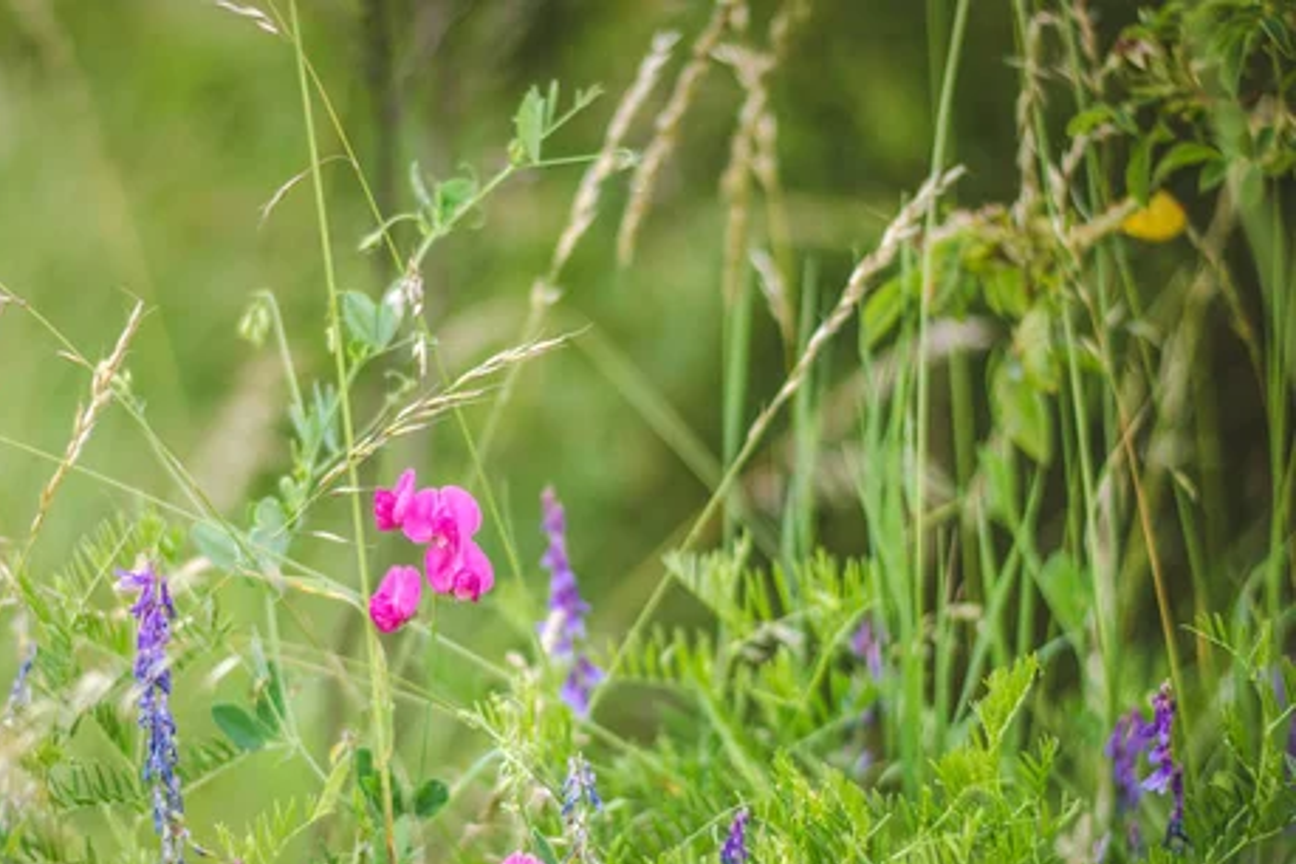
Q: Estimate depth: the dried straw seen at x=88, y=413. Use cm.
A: 65.3 cm.
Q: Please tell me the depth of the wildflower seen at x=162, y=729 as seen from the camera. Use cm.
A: Approximately 65.1 cm.
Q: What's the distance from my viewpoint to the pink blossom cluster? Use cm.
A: The camera is 70.2 cm from the pink blossom cluster.
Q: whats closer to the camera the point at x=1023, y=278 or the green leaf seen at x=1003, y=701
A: That would be the green leaf seen at x=1003, y=701.
